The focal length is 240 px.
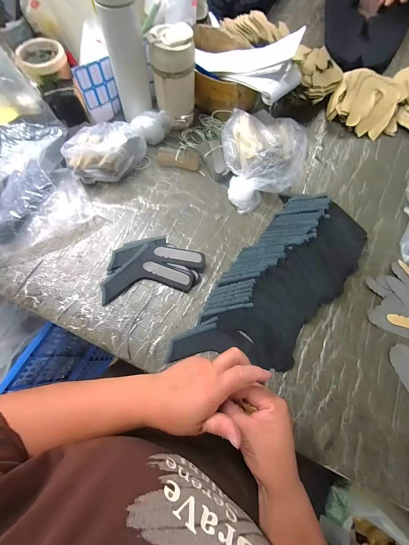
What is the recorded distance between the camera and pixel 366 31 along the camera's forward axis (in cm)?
62.0

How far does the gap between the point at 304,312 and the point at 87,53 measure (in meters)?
0.693

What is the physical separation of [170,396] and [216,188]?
38.9 cm

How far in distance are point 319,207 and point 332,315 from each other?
7.74 inches

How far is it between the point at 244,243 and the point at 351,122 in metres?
0.382

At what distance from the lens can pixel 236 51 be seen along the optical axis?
513 mm

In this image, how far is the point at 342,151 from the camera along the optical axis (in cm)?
52.3

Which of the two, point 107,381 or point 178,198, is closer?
point 107,381

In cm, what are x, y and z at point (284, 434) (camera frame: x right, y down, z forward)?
(8.8, 17.8, 26.1)

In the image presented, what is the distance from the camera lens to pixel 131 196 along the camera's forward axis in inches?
18.82

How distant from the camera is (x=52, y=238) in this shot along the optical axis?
1.425 ft

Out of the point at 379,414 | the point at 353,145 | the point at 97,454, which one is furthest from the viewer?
the point at 353,145

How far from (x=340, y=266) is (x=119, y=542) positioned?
0.433m

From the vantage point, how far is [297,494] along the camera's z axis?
0.250 m

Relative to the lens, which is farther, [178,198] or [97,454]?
[178,198]

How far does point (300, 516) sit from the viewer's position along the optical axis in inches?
9.64

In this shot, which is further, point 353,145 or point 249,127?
point 353,145

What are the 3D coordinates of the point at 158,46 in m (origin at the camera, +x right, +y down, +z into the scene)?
(-0.076, -0.377, 0.397)

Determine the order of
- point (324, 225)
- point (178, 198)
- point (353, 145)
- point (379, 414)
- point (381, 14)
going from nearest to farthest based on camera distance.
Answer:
1. point (379, 414)
2. point (324, 225)
3. point (178, 198)
4. point (353, 145)
5. point (381, 14)

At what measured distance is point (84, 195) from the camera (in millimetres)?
464

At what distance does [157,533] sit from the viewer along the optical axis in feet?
0.614

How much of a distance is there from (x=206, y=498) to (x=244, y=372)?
12.0 cm

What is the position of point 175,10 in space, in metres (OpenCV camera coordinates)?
(-0.057, -0.521, 0.472)
